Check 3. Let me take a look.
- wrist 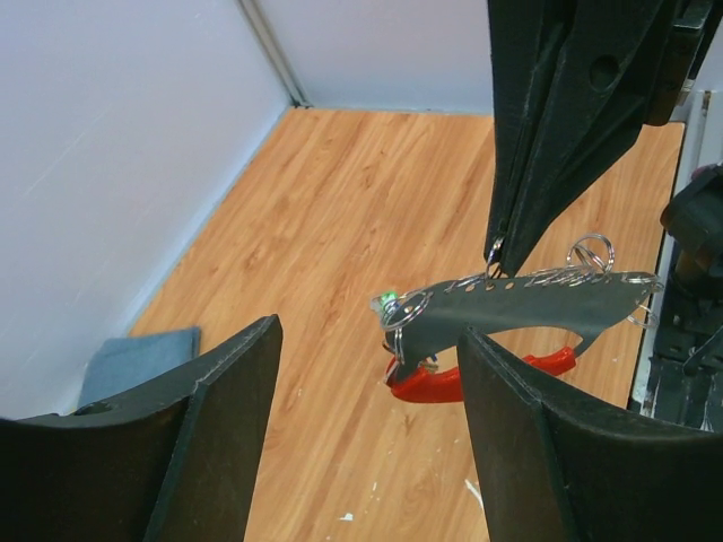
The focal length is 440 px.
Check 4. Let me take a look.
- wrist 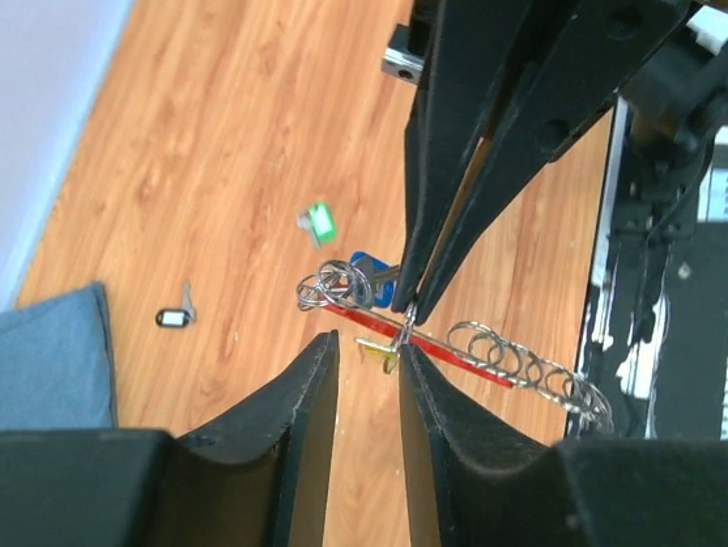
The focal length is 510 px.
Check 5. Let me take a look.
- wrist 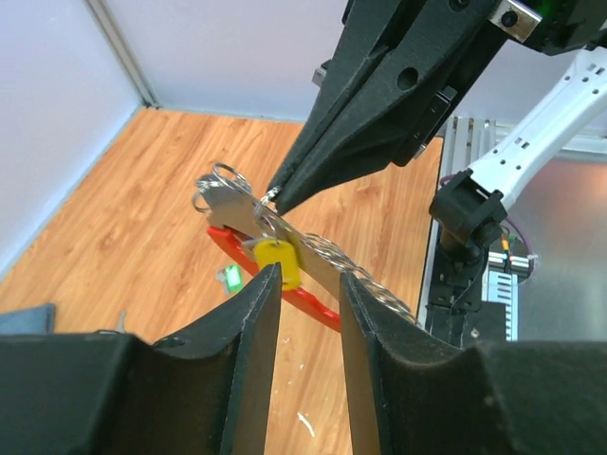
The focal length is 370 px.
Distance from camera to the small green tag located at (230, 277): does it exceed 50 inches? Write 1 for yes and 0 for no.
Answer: 0
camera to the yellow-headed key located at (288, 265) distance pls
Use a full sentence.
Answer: The z-distance from the camera to the yellow-headed key located at (288, 265) is 7.6 inches.
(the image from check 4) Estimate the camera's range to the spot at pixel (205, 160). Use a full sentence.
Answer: The camera is separated from the spot at pixel (205, 160) by 26.2 inches.
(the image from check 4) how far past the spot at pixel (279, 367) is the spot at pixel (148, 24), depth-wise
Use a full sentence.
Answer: The distance from the camera to the spot at pixel (148, 24) exceeds that to the spot at pixel (279, 367) by 9.0 inches.
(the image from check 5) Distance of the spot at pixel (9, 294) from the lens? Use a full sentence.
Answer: The distance between the lens and the spot at pixel (9, 294) is 25.0 inches.
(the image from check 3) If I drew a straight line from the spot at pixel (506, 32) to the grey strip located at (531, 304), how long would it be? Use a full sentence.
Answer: distance from the spot at pixel (506, 32) to the grey strip located at (531, 304) is roughly 4.1 inches
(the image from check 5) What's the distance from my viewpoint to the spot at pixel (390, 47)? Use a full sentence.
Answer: The distance from the camera to the spot at pixel (390, 47) comes out to 6.4 inches.
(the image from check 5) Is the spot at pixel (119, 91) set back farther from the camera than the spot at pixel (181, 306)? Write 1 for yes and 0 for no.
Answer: 1
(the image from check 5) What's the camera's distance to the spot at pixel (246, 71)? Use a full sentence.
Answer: The distance from the camera to the spot at pixel (246, 71) comes out to 31.3 inches.
